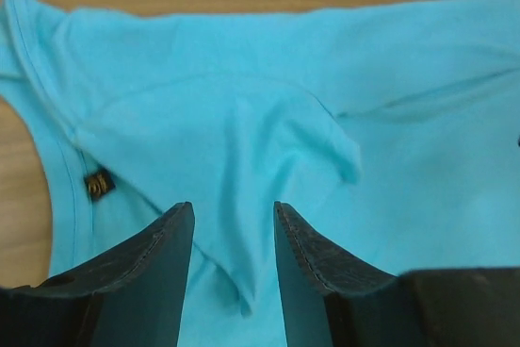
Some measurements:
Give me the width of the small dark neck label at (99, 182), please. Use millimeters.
Probably around 15 mm.
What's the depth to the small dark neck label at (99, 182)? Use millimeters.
That's 224 mm.
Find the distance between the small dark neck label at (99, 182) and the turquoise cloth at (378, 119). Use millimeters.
About 247 mm, straight-line.
